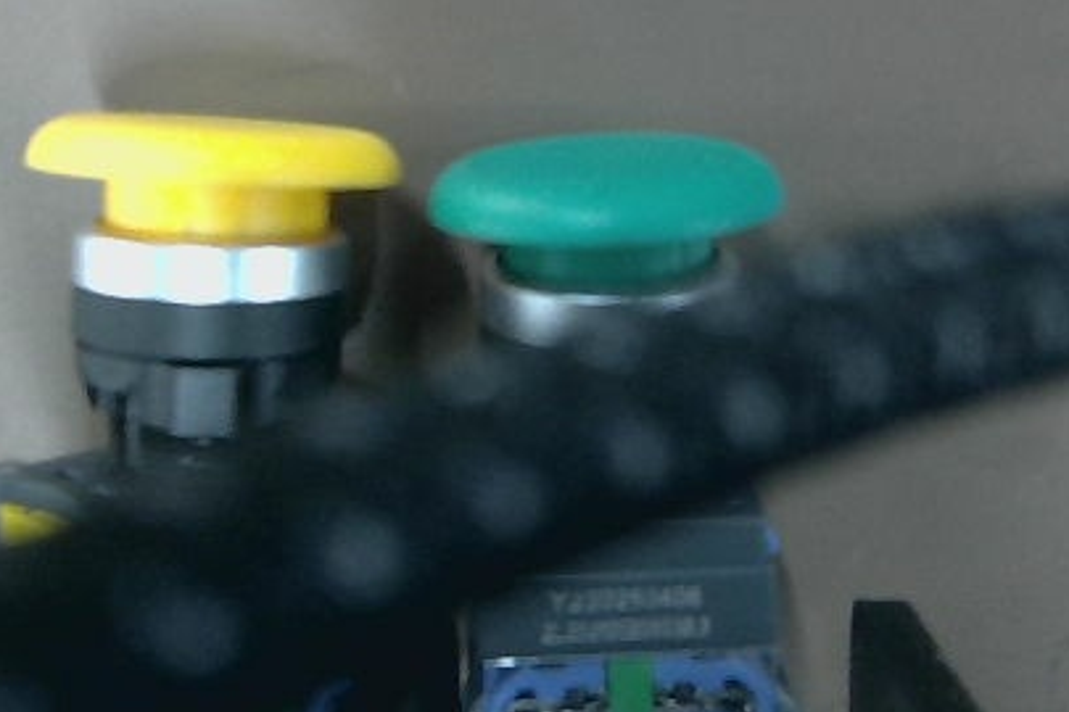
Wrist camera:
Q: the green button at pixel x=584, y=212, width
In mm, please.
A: 18mm
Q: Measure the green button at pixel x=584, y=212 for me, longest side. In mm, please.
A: 38mm
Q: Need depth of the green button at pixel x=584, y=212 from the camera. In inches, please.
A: 5.1in
